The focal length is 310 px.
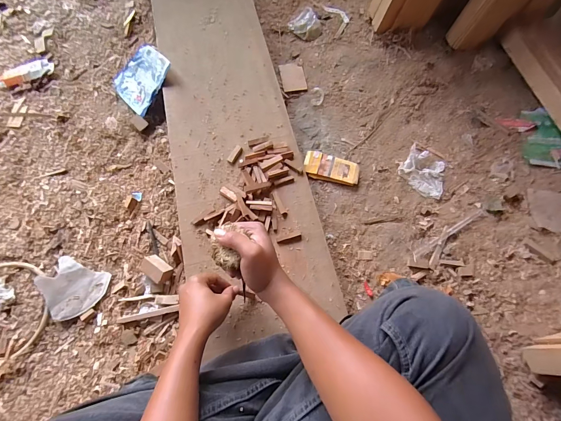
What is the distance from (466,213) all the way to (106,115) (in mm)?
898

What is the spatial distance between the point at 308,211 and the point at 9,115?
2.649 ft

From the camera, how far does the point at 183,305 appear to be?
475mm

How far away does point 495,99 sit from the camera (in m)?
0.793

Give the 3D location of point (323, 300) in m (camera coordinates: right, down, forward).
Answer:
(0.079, 0.167, 0.576)

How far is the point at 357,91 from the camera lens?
80.3 centimetres

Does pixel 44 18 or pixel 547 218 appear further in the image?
pixel 44 18

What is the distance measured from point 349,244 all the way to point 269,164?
0.778ft

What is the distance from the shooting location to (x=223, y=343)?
546 mm

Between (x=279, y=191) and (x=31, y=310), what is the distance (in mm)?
546

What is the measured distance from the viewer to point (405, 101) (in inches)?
31.23

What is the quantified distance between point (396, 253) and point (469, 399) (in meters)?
0.341

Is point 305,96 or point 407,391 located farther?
point 305,96

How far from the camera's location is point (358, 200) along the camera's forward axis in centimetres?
68.9

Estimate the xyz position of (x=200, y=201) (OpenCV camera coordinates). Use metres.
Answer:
(-0.166, -0.019, 0.643)

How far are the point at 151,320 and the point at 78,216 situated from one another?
293mm

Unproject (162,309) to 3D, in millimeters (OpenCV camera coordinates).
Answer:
(-234, 196, 607)

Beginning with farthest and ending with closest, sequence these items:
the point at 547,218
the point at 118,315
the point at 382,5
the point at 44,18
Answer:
the point at 44,18, the point at 382,5, the point at 547,218, the point at 118,315

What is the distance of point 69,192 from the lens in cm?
70.8

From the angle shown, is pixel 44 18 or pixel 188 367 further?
pixel 44 18

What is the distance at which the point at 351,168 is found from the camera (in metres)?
0.704

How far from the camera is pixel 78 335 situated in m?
0.593

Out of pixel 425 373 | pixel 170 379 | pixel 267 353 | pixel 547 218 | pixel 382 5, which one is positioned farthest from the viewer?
pixel 382 5
